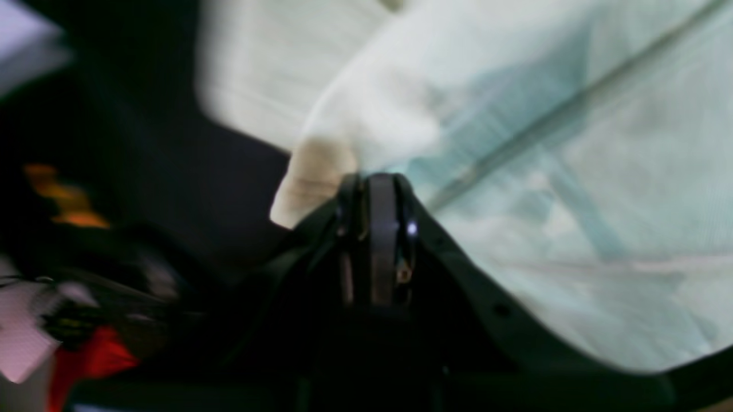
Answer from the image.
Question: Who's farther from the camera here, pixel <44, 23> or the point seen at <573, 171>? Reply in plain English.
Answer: Pixel <44, 23> is further away.

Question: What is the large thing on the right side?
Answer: It is a piece of pale, bluish-white fabric.

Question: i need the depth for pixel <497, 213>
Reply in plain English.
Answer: Its depth is about 5.1 inches.

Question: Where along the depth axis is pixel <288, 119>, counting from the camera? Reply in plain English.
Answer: Roughly 5.5 inches.

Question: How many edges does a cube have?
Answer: Twelve edges

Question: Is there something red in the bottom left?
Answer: Yes, there is a red item in the bottom left.

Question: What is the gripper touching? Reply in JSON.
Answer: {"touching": "pale cloth"}

